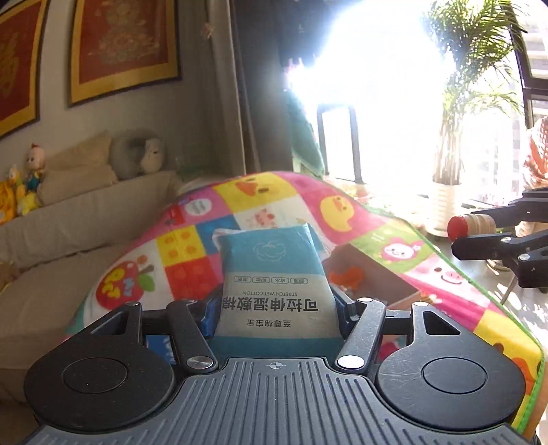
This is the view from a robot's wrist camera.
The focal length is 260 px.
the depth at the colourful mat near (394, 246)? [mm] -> 585 mm.
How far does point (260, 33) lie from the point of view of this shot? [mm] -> Around 1003 mm.
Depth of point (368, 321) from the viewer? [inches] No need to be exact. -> Depth: 3 in.
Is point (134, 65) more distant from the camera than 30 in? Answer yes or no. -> yes
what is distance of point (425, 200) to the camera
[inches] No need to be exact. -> 79 in.
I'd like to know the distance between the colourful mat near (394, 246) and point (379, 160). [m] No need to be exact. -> 2.32 m
